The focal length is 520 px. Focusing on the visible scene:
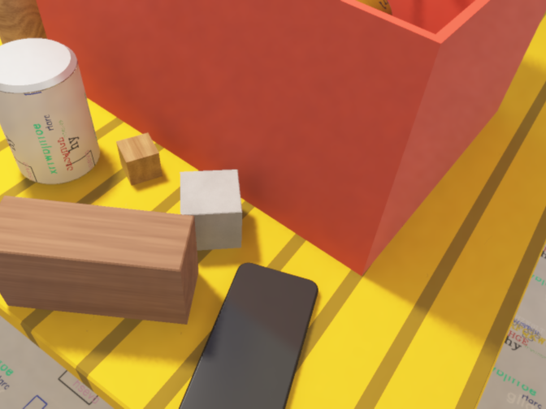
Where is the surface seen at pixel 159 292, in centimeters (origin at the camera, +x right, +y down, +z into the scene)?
(-7.9, 6.2, 36.5)

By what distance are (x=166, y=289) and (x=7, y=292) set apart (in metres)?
0.12

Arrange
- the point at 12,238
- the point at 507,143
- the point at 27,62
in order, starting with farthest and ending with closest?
the point at 507,143 > the point at 27,62 > the point at 12,238

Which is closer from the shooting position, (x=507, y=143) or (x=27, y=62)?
(x=27, y=62)

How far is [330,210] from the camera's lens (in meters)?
0.41

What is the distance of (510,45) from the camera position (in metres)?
0.45

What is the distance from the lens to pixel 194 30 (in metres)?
0.39

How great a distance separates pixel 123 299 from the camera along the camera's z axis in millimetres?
376

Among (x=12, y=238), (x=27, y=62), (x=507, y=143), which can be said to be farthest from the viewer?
(x=507, y=143)

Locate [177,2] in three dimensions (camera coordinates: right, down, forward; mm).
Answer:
(-70, -149, 385)

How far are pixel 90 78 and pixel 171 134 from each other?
0.12 metres

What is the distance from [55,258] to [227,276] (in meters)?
0.14

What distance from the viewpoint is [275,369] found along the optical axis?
0.37 meters

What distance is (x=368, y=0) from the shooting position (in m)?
0.56

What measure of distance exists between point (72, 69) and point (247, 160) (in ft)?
0.52

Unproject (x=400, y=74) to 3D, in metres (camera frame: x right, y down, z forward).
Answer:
(0.073, -0.075, 0.298)

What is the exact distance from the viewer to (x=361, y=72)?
0.32 metres

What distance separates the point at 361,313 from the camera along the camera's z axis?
0.41m

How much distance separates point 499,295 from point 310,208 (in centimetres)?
17.4

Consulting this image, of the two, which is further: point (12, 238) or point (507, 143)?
point (507, 143)

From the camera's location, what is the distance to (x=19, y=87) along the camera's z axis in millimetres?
401

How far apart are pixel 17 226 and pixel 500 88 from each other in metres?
0.46
